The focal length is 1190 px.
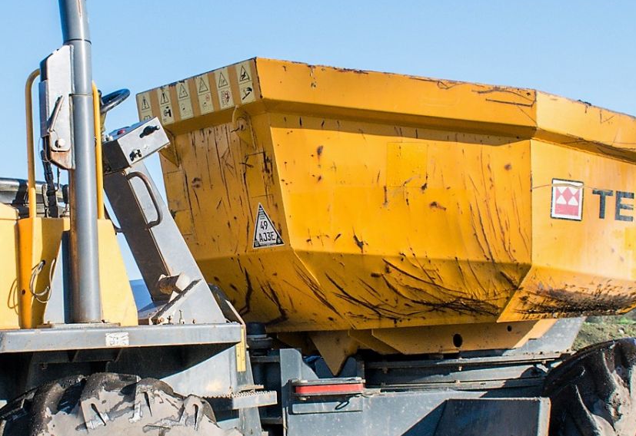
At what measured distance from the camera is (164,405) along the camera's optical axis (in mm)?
4246

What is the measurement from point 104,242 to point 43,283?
0.33 meters

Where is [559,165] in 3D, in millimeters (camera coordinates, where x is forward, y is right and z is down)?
(6374, 1239, -269)

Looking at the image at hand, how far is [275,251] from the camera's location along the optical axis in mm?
5832

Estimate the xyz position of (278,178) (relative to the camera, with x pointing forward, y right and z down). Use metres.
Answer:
(5.69, -0.19, -0.19)

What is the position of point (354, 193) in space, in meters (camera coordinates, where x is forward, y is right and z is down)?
(5.83, 0.17, -0.12)

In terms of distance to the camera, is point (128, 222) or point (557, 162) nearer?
point (128, 222)

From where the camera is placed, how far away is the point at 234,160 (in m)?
5.86

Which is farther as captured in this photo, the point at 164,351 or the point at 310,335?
the point at 310,335

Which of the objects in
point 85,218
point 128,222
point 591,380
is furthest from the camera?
point 591,380

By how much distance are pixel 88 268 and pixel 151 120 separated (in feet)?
3.03

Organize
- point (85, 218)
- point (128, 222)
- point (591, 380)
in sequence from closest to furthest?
point (85, 218) → point (128, 222) → point (591, 380)

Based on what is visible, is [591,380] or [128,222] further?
[591,380]

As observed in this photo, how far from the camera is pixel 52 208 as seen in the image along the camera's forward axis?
4590mm

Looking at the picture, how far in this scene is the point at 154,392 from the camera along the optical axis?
4.26 metres

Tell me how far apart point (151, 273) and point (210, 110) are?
3.31 ft

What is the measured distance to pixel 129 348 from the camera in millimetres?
4740

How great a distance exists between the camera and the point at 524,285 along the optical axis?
632cm

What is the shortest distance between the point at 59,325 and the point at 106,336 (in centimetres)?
23

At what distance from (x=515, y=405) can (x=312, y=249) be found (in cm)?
122

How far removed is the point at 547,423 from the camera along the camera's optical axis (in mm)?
5778

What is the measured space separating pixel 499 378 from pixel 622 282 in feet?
2.94

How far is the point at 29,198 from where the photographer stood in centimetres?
441
